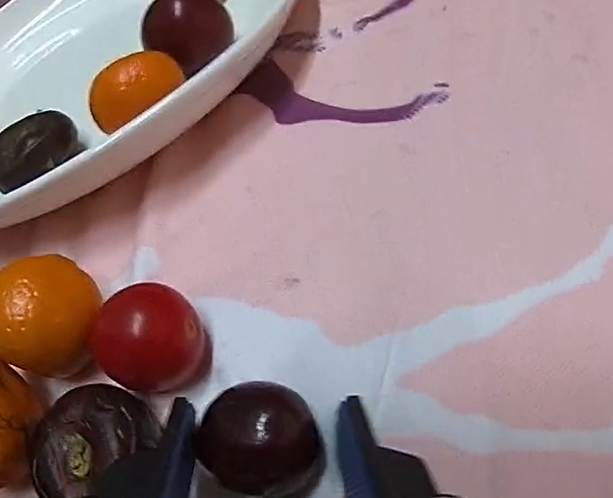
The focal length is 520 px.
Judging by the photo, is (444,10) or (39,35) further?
(39,35)

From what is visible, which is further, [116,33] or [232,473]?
[116,33]

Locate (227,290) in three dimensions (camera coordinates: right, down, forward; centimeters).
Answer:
(-2.4, 1.3, 16.0)

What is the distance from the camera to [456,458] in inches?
4.53

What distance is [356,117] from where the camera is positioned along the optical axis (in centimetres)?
19.1

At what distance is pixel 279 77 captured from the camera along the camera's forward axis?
215 millimetres

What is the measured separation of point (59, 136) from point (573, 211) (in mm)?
189

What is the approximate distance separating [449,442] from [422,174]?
86mm

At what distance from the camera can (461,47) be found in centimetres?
19.9

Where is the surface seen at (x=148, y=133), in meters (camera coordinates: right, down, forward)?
(-0.053, -0.040, 0.168)

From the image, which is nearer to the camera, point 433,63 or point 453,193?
point 453,193

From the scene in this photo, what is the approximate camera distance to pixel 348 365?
13.7 cm

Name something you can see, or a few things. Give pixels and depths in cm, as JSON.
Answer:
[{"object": "dark cherry", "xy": [260, 436], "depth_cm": 10.8}]

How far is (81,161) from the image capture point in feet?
0.516

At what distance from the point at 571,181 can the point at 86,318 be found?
155mm

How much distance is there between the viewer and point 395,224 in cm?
15.9

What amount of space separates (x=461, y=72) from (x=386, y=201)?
70mm

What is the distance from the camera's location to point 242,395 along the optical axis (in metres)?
0.115
